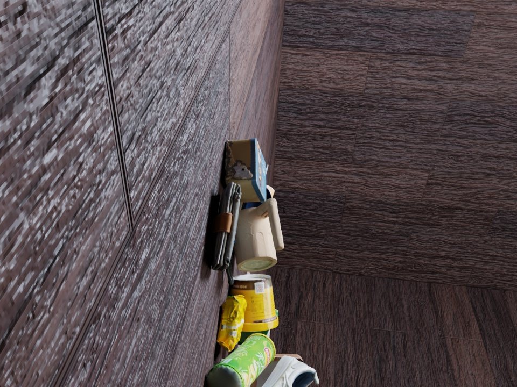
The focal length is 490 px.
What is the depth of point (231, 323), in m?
1.008
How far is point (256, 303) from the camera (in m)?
1.089
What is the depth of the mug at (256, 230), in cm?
96.0
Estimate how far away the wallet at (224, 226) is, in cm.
78.3
